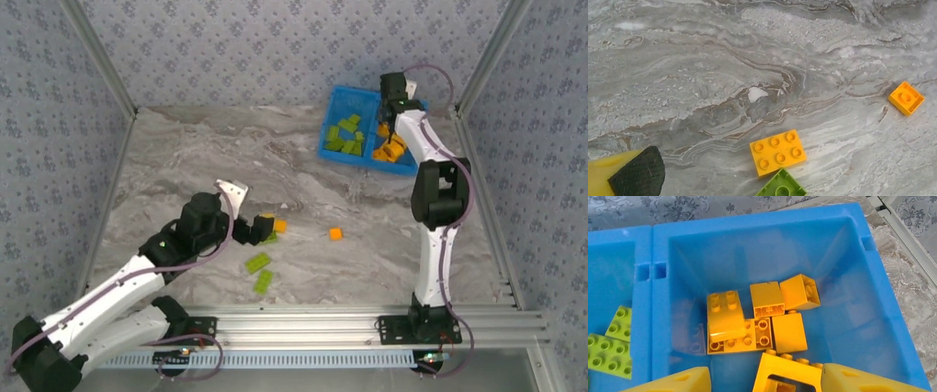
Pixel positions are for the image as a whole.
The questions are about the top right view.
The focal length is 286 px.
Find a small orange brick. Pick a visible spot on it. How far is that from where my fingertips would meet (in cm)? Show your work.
Where the fingertips would meet: pixel (798, 166), depth ~ 9.3 cm
Small orange brick: pixel (905, 98), depth ~ 33.9 cm
Ahead = object depth - fingertip depth = 33.9 - 9.3 = 24.6 cm
Right of the fingertips ~ 13.2 cm
Down from the fingertips ~ 1.2 cm
Straight-line distance = sqrt(ahead**2 + right**2 + down**2) = sqrt(24.6**2 + 13.2**2 + 1.2**2) = 27.9 cm
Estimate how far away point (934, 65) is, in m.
0.387
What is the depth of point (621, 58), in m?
0.320
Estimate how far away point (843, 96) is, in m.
0.337
